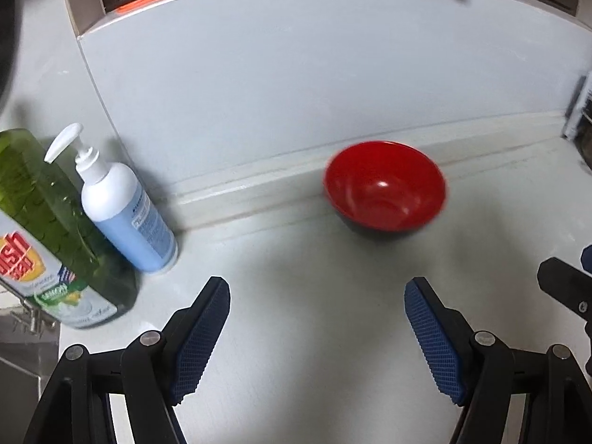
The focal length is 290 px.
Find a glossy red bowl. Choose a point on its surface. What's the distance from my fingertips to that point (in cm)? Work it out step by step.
Where the fingertips would meet: at (316, 280), depth ~ 13.1 cm
Glossy red bowl: at (381, 185), depth ~ 32.3 cm
Ahead = object depth - fingertip depth = 32.3 - 13.1 = 19.2 cm
Right of the fingertips ~ 7.4 cm
Down from the fingertips ~ -5.7 cm
Straight-line distance = sqrt(ahead**2 + right**2 + down**2) = sqrt(19.2**2 + 7.4**2 + (-5.7)**2) = 21.4 cm
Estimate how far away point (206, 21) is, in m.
0.183
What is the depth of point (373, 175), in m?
0.320
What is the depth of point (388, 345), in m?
0.231
